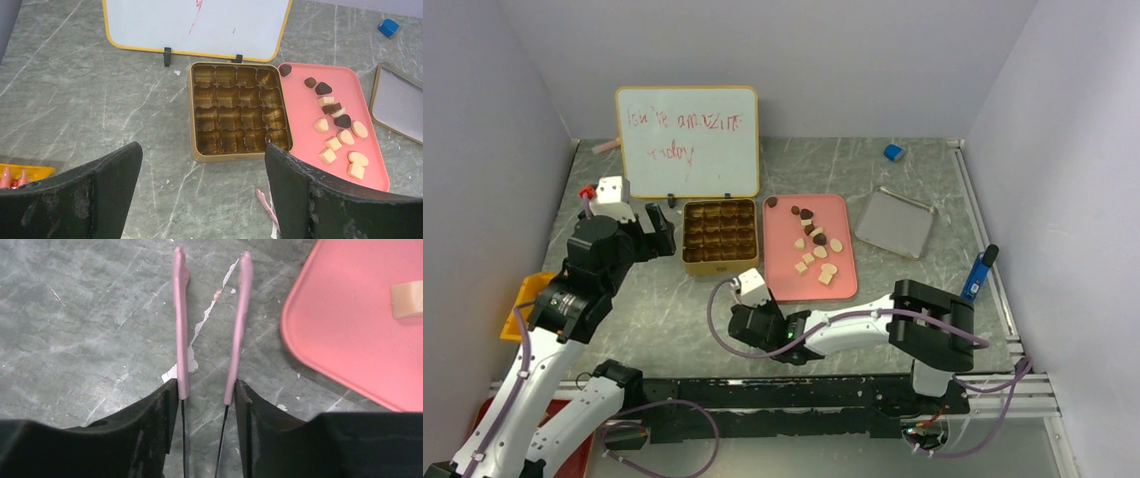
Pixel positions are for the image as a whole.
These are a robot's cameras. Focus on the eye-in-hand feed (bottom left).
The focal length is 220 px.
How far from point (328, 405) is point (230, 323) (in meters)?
0.100

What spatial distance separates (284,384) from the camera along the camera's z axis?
0.544 ft

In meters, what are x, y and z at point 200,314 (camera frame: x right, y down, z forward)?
(-0.011, -0.032, 0.162)

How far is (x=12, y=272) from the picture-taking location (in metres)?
0.154

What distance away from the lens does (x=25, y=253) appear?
0.154 metres

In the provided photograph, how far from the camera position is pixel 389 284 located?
168 millimetres

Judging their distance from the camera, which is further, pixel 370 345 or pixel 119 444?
pixel 370 345

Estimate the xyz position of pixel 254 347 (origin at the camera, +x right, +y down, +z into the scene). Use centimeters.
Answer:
(3.0, -0.8, 16.4)

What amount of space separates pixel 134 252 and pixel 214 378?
4.34 inches

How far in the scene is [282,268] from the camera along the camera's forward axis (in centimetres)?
16.6

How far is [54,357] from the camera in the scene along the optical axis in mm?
156

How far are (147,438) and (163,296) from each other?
0.108 m

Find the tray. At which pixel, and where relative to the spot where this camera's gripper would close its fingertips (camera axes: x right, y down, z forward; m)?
[359,344], offset (0.118, -0.029, 0.018)

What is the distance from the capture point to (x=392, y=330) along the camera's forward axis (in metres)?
0.168

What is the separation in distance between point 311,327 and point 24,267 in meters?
0.215

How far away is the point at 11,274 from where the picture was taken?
15.4cm

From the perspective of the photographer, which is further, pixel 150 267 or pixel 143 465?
pixel 150 267
